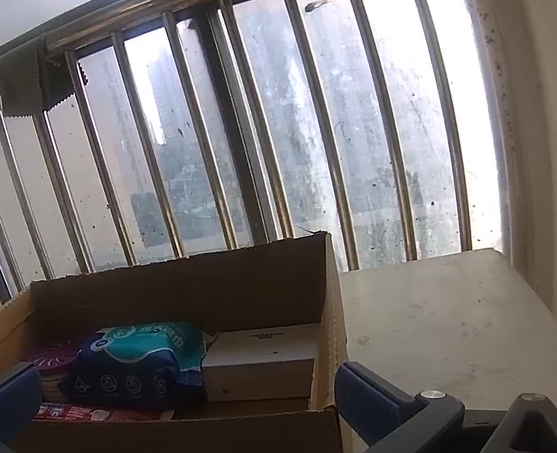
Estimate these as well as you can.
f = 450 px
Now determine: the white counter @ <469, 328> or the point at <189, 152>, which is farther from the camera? point at <189, 152>
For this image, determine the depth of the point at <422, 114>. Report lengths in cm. 87.5
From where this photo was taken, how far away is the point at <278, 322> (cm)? 39.8
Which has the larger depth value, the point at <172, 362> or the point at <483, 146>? point at <483, 146>
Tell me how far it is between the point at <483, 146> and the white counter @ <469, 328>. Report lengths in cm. 62.9
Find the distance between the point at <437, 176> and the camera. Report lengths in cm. 91.6
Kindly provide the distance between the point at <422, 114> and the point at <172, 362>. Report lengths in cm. 73.4
